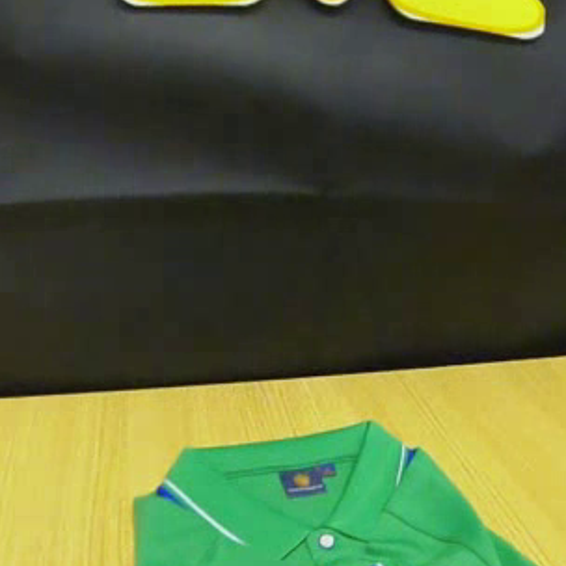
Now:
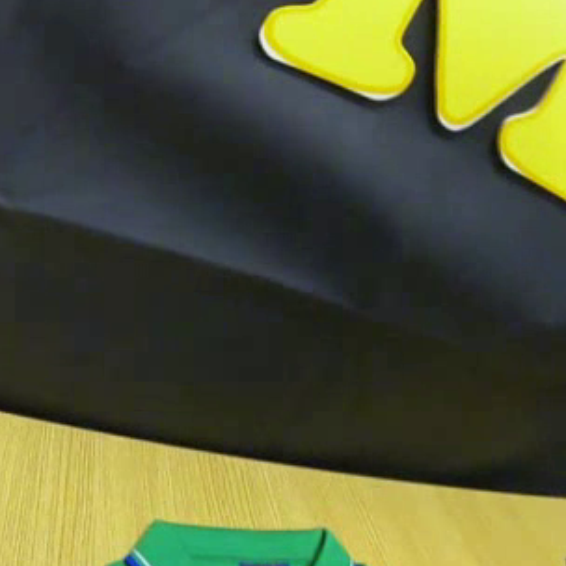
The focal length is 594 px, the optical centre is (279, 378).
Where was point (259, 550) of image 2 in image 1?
[299, 456]
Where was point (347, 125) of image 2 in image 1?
[232, 34]
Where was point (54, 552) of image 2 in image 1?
[89, 498]
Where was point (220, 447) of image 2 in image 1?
[260, 376]
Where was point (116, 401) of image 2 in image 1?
[139, 355]
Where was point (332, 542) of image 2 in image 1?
[378, 432]
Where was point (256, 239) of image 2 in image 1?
[195, 161]
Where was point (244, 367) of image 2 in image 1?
[244, 287]
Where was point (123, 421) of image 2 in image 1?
[155, 373]
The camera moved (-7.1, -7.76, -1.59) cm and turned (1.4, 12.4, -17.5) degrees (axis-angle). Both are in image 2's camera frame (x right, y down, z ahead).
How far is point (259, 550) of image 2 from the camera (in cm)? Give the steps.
Match in image 1: (299, 456)
Lens distortion: too large to triangulate
Depth: about 40.1 cm
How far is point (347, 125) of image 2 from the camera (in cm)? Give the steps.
Match in image 1: (232, 34)
Lens distortion: too large to triangulate
Depth: about 36.3 cm
